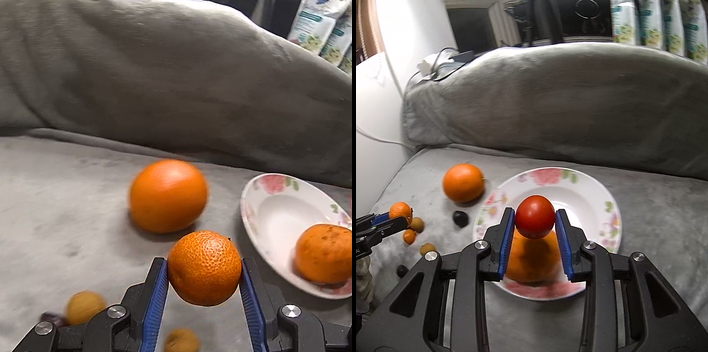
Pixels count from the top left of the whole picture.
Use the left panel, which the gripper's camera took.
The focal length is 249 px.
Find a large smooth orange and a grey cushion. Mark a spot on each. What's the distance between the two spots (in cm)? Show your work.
Large smooth orange: at (168, 196), depth ≈ 20.0 cm
Grey cushion: at (148, 70), depth ≈ 24.3 cm
Gap in the image plane ≈ 14.5 cm
Depth gap = 24.3 - 20.0 = 4.3 cm
Distance = √(gap in the image plane² + depth gap²) = √(14.5² + 4.3²) = 15.1 cm
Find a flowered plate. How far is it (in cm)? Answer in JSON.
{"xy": [273, 211], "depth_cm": 29.7}
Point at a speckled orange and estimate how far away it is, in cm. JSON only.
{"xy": [329, 254], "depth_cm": 19.9}
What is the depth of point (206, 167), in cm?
33.5
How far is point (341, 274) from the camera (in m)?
0.197
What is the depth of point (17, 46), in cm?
18.9
